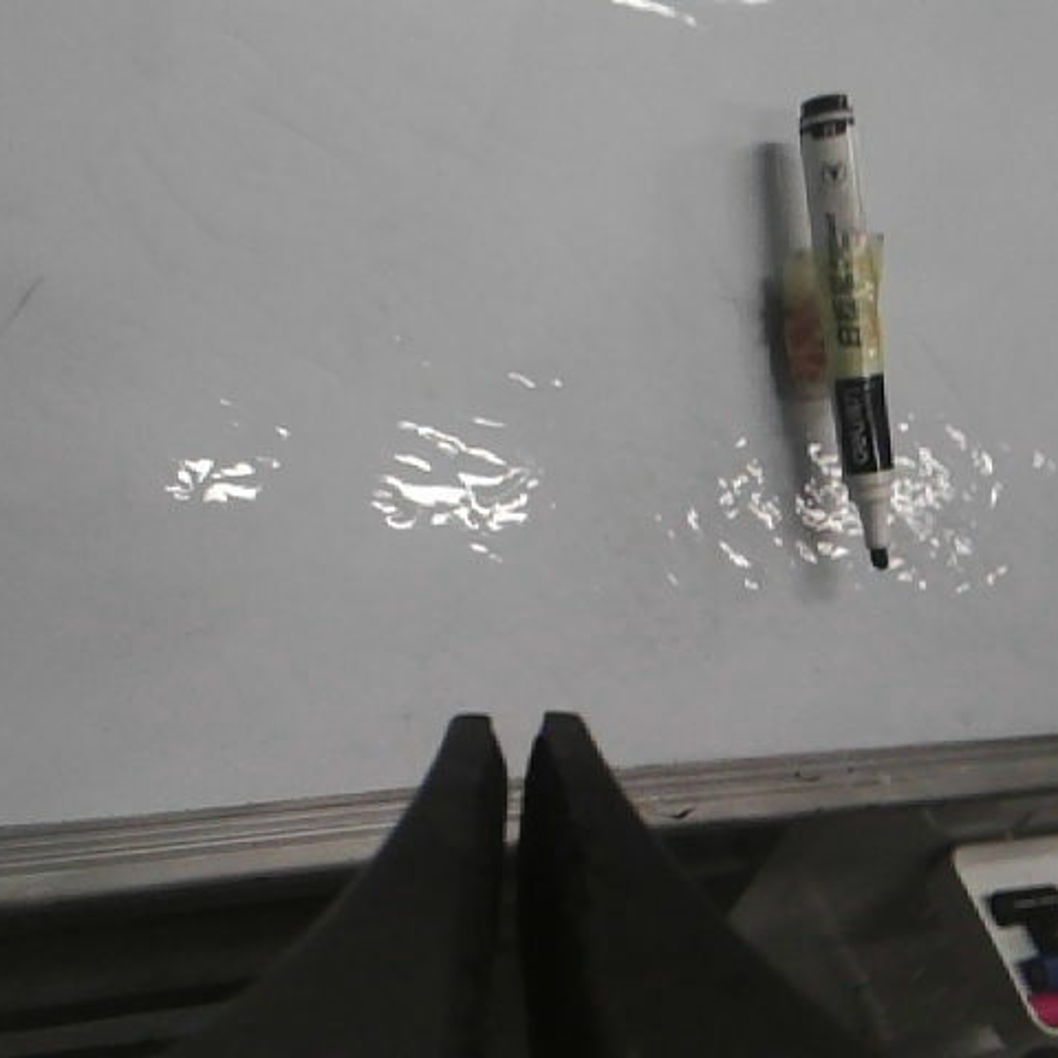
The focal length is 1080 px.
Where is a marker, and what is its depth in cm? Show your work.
Location: (845, 252)
Edge pixels: (826, 95), (884, 567)
Span in pixels = √((884 - 826)² + (567 - 95)²) = 476 px
Physical span ≈ 13.4 cm
Distance from the camera = focal length · physical span / span in pixels = 1080 · 13.4 / 476 = 30.4 cm
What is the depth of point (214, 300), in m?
0.27
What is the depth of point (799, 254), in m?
0.32
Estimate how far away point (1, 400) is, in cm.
25.6
